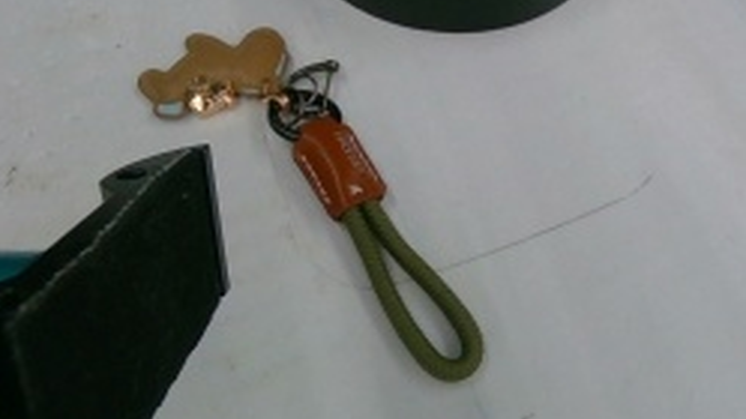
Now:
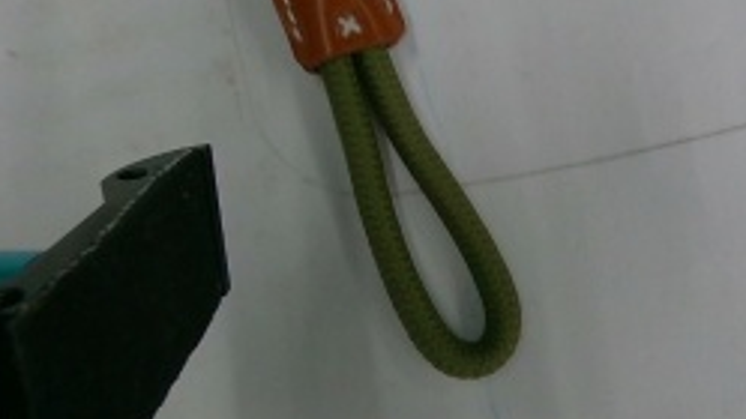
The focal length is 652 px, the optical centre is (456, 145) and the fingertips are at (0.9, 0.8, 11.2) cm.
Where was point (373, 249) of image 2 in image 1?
[386, 312]
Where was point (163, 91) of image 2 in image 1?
[252, 248]
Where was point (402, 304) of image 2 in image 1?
[408, 340]
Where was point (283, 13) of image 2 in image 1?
[317, 191]
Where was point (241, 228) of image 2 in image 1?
[304, 316]
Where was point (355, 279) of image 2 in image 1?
[378, 338]
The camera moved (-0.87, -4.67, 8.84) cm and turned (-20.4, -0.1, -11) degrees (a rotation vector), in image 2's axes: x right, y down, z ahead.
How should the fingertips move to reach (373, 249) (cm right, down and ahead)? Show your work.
Match in image 1: (386, 312)
Lens distortion: small
With the camera's turn undone = (386, 312) rotated by (20.4, 0.1, 11) degrees = (381, 62)
Parallax in y = 62 − 249 = -187 px
Pixels from centre = 62 − 145 = -83 px
Depth = (focal length × move down − pixels from centre × move ahead) / parallax = (652 × (-4.67) − (-83) × 8.84) / (-187) = (-3044.84 − (-733.72)) / (-187) = -2311.12 / (-187) = 12.4 cm
Right of the camera = (x − centre x) × depth / focal length = (373 − 456) × 12.4 / 652 = -1.6 cm
Down from the camera = (y − centre y) × depth / focal length = (249 − 145) × 12.4 / 652 = 2.0 cm
From the fingertips = (right, down, depth) − fingertips = (-1.6, 2.0, 12.4) − (0.9, 0.8, 11.2) = (-2.5, 1.2, 1.2) cm
Would the fingertips close on that exact spot? maybe
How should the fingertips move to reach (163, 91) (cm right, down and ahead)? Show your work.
Match in image 1: (252, 248)
Lens distortion: small
With the camera's turn undone = (252, 248) rotated by (20.4, 0.1, 11) degrees = (256, -27)
Parallax in y = -27 − 91 = -118 px
Pixels from centre = -27 − 145 = -172 px
Depth = (focal length × move down − pixels from centre × move ahead) / parallax = (652 × (-4.67) − (-172) × 8.84) / (-118) = (-3044.84 − (-1520.48)) / (-118) = -1524.36 / (-118) = 12.9 cm
Right of the camera = (x − centre x) × depth / focal length = (163 − 456) × 12.9 / 652 = -5.8 cm
Down from the camera = (y − centre y) × depth / focal length = (91 − 145) × 12.9 / 652 = -1.1 cm
From the fingertips = (right, down, depth) − fingertips = (-5.8, -1.1, 12.9) − (0.9, 0.8, 11.2) = (-6.7, -1.9, 1.7) cm
Would the fingertips close on that exact spot? no
